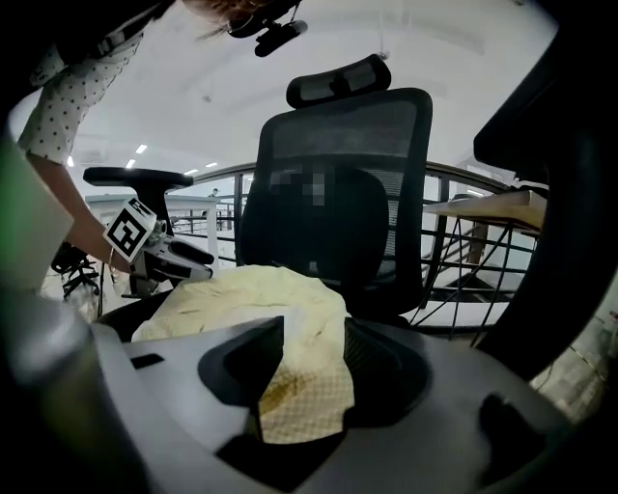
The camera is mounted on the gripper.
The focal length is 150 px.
Q: what is distance of the spot at pixel (x=260, y=233) to the camera
Use inches. Reply in plain English.
A: About 15.2 inches.
Q: How far away from the viewer does the spot at pixel (x=357, y=161) sit, in inches? Reply in plain English.
A: Looks like 11.5 inches.
Q: Please tell me whether the spot at pixel (x=365, y=157) or the spot at pixel (x=414, y=190) is farther from the camera. Reply in plain English.
A: My answer is the spot at pixel (x=365, y=157).
Q: I want to know how far the spot at pixel (x=416, y=167) is from the camera. Use inches. Reply in plain English.
A: 8.7 inches, roughly.
Q: From the camera, how far is the spot at pixel (x=322, y=155), in inches? Reply in plain English.
A: 12.9 inches, roughly.
Q: Calculate the distance from the spot at pixel (x=330, y=229) to the spot at pixel (x=322, y=155). Use inches. Reply in plain English.
A: roughly 7.5 inches
Q: What's the distance from my viewpoint to the spot at pixel (x=330, y=229), in inches? Reply in plain English.
A: 12.5 inches, roughly.
